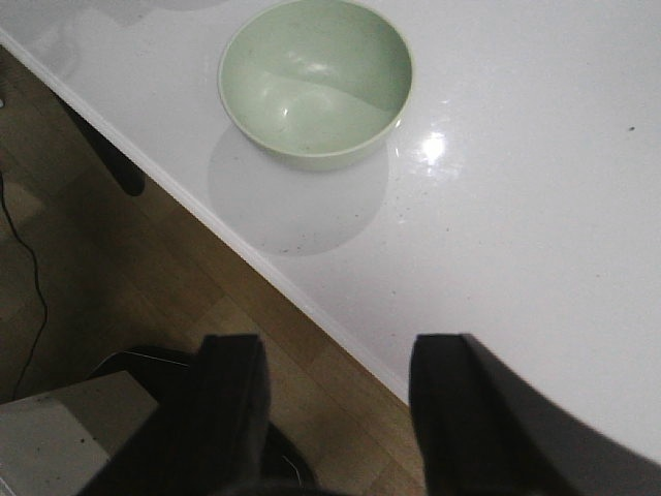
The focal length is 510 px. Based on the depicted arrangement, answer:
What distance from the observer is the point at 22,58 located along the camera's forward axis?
0.430 m

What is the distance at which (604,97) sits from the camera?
40.5 centimetres

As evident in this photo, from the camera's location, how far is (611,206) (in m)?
0.368

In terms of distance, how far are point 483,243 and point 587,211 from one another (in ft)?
0.261

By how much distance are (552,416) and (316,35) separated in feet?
1.161

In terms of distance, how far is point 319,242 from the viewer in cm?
36.0

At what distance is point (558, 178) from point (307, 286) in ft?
0.661

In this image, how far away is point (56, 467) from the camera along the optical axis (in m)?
0.593

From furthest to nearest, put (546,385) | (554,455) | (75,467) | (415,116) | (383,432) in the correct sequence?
1. (383,432)
2. (75,467)
3. (415,116)
4. (546,385)
5. (554,455)

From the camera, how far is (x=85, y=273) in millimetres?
1178

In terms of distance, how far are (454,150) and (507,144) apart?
4.1 cm

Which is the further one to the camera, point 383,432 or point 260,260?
point 383,432

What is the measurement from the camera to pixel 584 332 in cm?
33.4

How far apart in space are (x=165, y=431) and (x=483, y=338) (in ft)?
0.934

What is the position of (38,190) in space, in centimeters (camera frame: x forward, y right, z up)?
(125.6, -70.6, 11.1)

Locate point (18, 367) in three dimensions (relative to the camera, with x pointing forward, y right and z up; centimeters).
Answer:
(110.3, -66.4, -28.2)

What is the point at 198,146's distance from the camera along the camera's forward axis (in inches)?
15.44

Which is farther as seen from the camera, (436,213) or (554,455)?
(436,213)

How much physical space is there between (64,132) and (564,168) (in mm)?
1278

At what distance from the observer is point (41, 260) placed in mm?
1192

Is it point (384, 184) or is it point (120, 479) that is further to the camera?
point (384, 184)

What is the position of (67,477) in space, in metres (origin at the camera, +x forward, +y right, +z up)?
(0.590, -0.298, -0.278)

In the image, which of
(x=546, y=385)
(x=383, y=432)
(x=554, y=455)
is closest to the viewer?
(x=554, y=455)
